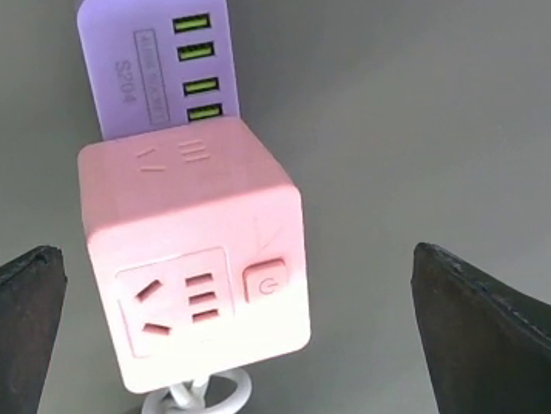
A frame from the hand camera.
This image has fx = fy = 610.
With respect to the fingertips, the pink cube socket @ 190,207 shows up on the left side of the frame.
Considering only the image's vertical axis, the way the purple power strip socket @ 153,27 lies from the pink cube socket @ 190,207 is up.
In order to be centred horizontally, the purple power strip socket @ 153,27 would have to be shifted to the right.
